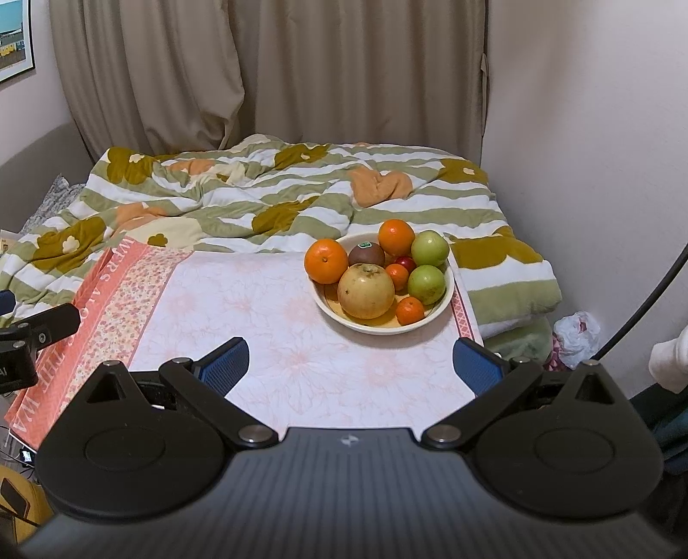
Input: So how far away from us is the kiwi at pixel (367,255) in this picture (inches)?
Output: 18.0in
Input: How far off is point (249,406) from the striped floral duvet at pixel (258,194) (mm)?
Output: 869mm
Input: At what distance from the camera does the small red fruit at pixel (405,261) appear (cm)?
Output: 46.4cm
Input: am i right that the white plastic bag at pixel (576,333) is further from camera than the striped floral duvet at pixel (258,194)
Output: no
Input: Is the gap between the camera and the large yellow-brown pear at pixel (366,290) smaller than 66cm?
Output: yes
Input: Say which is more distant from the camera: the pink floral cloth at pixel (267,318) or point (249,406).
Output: the pink floral cloth at pixel (267,318)
